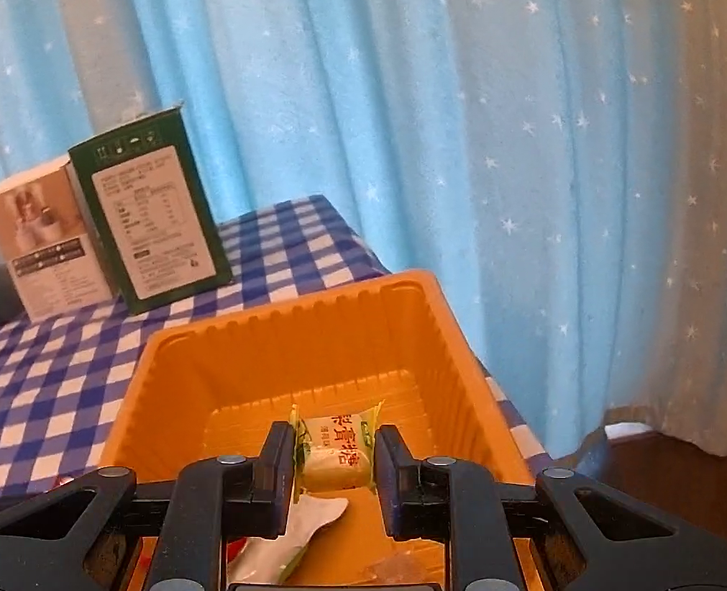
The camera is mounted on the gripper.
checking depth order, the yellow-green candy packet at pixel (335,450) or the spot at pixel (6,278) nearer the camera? the yellow-green candy packet at pixel (335,450)
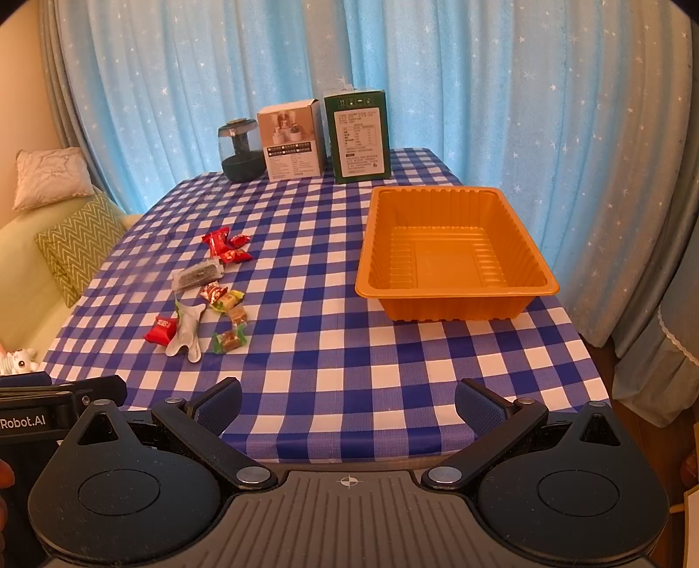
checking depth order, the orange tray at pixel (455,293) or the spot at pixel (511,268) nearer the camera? the orange tray at pixel (455,293)
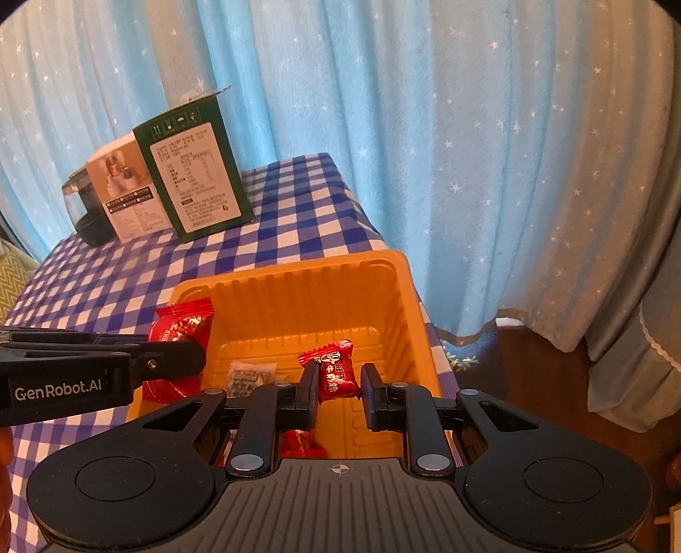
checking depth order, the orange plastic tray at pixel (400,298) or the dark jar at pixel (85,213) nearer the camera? the orange plastic tray
